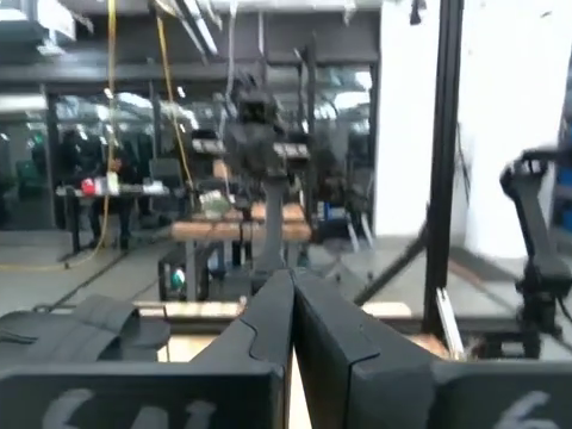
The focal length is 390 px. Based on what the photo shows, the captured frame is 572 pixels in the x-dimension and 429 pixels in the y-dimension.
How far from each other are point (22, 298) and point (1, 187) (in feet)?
8.024

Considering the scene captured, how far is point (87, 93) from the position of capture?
4740 mm

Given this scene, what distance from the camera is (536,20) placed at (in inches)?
177.72

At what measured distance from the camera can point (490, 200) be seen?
15.703 feet

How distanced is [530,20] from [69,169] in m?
5.776

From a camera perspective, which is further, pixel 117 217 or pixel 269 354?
pixel 117 217

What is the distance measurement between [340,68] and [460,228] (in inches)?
102.14

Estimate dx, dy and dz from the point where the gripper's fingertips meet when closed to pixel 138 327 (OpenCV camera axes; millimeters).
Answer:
(-197, 131, 389)

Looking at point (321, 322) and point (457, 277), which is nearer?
point (321, 322)

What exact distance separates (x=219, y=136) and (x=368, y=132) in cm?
505.5

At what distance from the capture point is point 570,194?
488.2 cm

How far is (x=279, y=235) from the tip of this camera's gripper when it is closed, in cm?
78.4

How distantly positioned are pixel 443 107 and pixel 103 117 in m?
4.921

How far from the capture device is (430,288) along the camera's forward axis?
89.0cm

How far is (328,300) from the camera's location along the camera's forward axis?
0.274 feet

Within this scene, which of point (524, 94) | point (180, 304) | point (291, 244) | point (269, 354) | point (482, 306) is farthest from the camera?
point (524, 94)

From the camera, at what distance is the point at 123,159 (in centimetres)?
486.5

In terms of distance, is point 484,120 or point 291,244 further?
point 484,120

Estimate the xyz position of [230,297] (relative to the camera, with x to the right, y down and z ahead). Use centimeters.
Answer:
(-41.4, 61.3, 282.9)

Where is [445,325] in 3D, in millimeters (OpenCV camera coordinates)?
(335, 236, 843)

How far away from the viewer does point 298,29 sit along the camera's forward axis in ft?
16.913

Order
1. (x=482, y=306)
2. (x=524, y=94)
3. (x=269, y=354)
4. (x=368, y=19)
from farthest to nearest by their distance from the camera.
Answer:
1. (x=368, y=19)
2. (x=524, y=94)
3. (x=482, y=306)
4. (x=269, y=354)

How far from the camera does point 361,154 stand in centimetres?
543.3

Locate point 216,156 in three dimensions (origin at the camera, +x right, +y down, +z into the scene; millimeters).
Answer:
(-108, -89, 587)

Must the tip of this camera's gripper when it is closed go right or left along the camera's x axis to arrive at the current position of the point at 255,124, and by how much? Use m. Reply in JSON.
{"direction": "left", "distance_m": 0.048}

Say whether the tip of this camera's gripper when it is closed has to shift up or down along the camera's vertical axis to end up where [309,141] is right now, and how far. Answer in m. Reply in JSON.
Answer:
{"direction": "up", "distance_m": 0.129}

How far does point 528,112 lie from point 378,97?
1716 millimetres
